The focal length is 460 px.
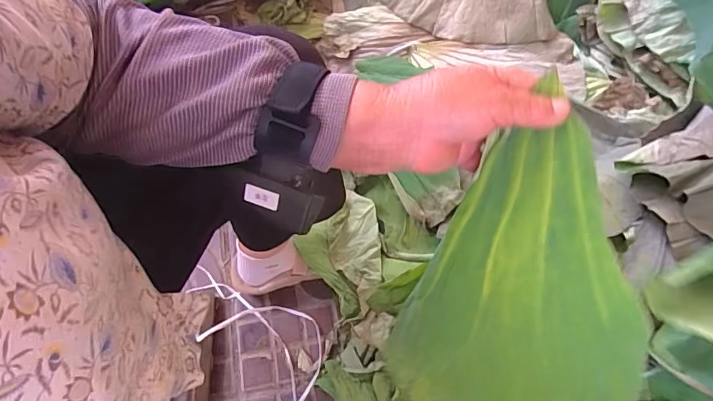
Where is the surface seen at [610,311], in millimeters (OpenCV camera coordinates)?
(178, 78, 319)

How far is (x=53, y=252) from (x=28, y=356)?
0.040 metres

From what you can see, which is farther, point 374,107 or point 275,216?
point 275,216

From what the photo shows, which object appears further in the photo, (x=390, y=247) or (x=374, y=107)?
(x=390, y=247)

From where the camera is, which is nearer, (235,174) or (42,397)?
(42,397)

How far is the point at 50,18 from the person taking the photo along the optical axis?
234 millimetres

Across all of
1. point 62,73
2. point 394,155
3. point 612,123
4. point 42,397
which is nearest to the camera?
point 42,397

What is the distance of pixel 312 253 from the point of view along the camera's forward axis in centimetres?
64.5

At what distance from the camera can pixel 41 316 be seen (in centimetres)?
17.7

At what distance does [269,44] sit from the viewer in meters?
0.278

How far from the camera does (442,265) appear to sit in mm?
355

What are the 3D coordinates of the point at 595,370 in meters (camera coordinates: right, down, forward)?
(0.182, 0.129, 0.346)

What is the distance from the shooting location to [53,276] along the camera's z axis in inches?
7.32

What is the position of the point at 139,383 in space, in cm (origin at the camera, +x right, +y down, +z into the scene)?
(-11.3, 9.6, 24.3)

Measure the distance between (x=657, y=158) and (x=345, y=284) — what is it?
16.04 inches

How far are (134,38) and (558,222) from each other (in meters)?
0.291

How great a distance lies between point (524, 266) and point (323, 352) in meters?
0.422

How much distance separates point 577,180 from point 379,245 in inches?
14.65

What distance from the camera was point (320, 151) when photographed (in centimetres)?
28.7

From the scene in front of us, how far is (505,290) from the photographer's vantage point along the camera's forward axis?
1.108ft

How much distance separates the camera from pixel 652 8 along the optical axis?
67.4 centimetres

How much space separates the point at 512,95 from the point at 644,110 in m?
0.497

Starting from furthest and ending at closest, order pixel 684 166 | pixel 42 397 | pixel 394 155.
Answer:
1. pixel 684 166
2. pixel 394 155
3. pixel 42 397
